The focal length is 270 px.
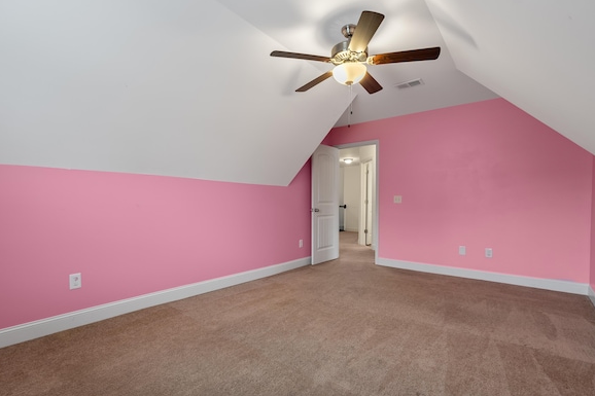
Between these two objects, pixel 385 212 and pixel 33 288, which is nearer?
pixel 33 288

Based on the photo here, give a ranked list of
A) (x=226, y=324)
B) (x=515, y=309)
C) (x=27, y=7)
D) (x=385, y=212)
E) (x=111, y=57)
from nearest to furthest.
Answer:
(x=27, y=7)
(x=111, y=57)
(x=226, y=324)
(x=515, y=309)
(x=385, y=212)

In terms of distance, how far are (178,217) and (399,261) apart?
3375 mm

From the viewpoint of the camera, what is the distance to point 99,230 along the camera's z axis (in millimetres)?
2275

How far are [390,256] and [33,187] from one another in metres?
4.42

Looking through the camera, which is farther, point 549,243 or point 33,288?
point 549,243

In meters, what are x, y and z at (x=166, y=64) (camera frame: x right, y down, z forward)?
(-1.01, -1.03, 2.07)

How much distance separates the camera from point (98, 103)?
1982 millimetres

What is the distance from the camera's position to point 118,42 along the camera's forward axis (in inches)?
70.8

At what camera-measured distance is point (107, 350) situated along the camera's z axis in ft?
5.88

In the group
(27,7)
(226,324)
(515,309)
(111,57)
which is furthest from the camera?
(515,309)

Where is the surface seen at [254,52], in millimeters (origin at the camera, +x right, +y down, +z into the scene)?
(-384, -1286, 2427)

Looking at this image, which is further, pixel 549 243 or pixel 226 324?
pixel 549 243

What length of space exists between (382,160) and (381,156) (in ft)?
0.24

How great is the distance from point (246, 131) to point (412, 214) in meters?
2.86

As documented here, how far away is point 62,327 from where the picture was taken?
204 cm

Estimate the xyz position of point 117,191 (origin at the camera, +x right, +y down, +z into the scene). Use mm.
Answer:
(-1639, -54, 2399)

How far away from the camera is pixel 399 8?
2.13 meters

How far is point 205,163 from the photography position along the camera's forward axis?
9.67 ft

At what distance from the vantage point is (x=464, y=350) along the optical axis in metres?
1.89

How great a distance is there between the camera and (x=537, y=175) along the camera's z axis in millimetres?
3446

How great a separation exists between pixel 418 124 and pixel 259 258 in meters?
3.14

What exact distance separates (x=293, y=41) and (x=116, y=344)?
2.88 meters
